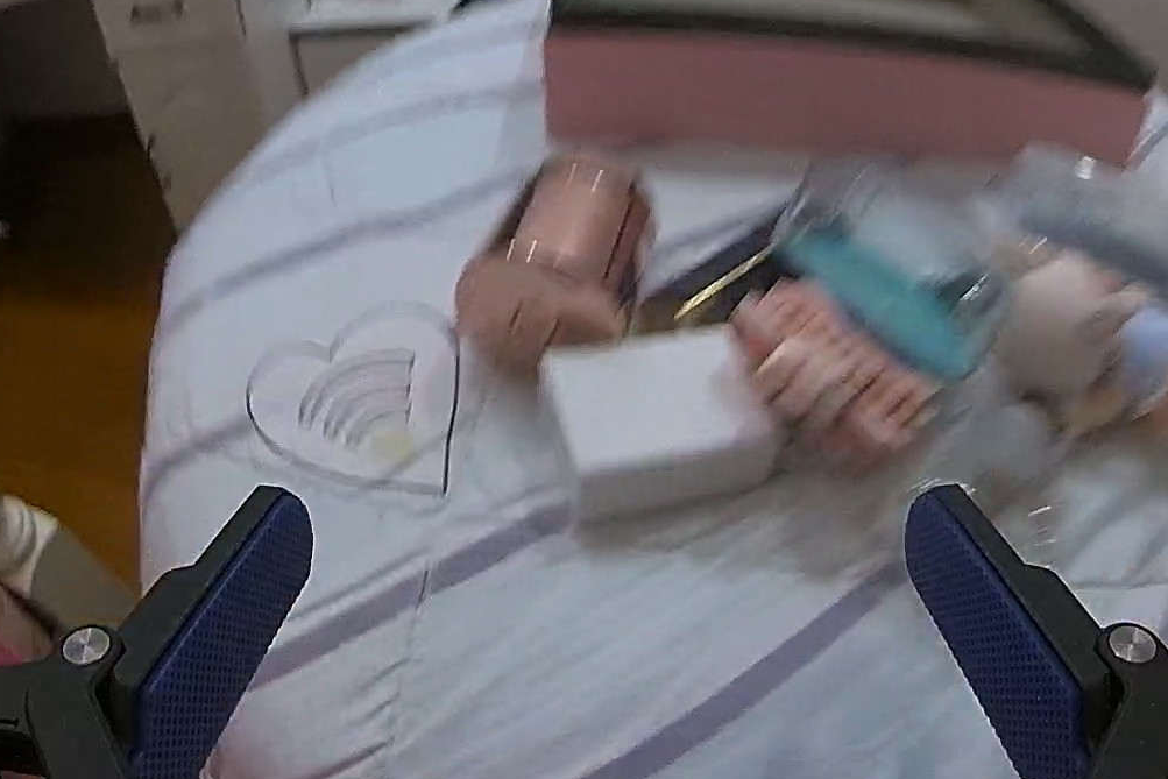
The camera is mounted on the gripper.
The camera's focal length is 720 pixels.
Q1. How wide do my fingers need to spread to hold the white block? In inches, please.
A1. 1.7 inches

